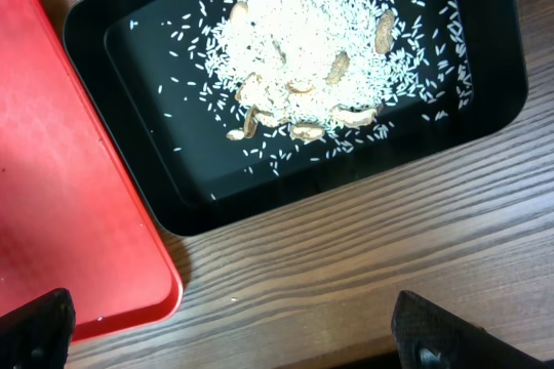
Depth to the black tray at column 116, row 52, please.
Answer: Approximately 26.4 cm
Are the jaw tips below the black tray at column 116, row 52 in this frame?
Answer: Yes
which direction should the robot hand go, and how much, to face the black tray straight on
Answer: 9.4 cm left, then 5.7 cm up
